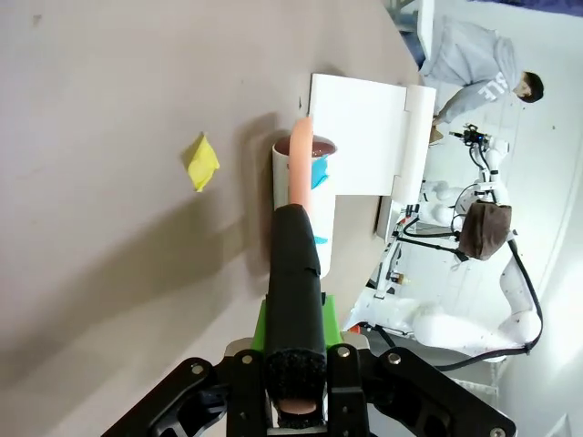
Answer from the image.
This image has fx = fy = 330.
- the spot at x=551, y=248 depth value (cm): 317
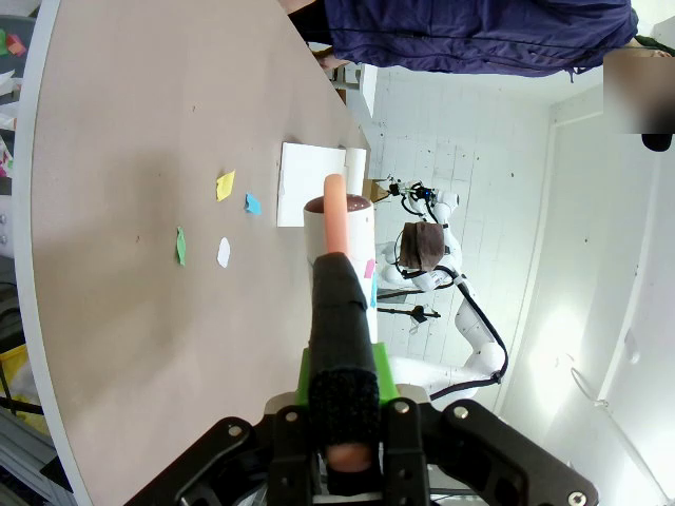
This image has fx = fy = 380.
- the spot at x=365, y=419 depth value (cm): 10
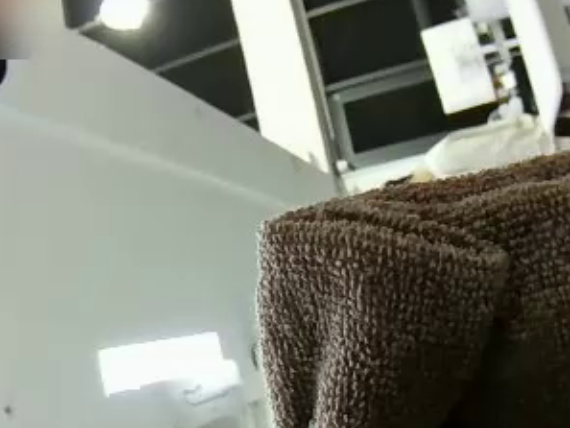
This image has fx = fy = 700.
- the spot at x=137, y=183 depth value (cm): 315
